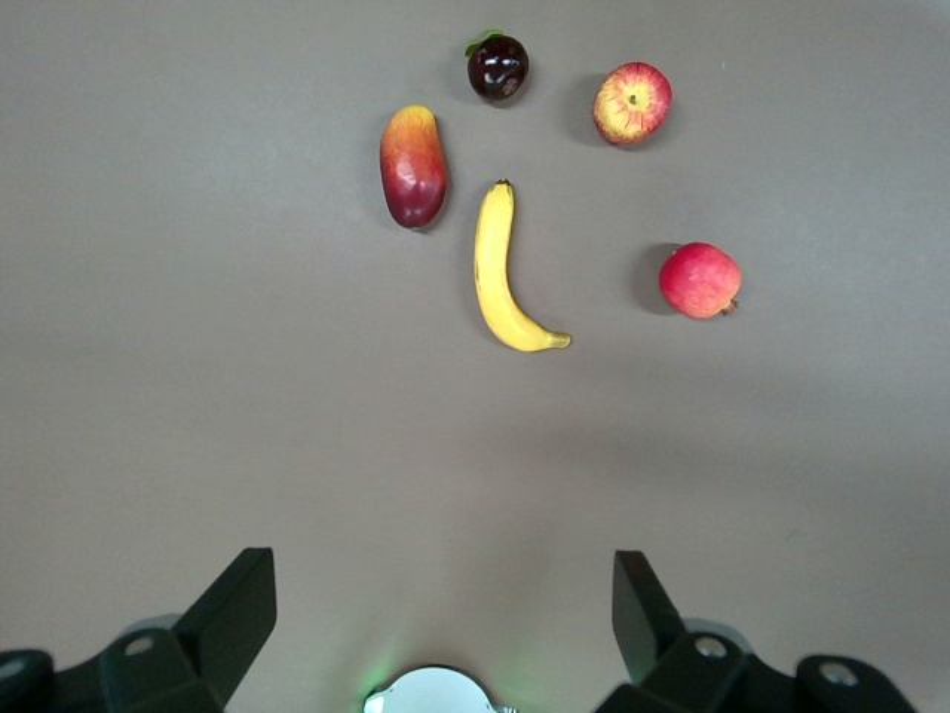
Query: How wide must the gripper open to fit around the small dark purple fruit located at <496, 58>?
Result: 60 mm
